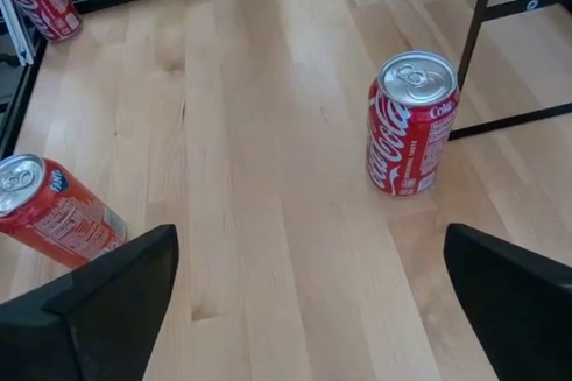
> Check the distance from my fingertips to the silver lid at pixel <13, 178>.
27.7 centimeters.
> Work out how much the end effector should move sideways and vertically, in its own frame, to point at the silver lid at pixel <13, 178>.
21.3 centimeters left and 4.1 centimeters down.
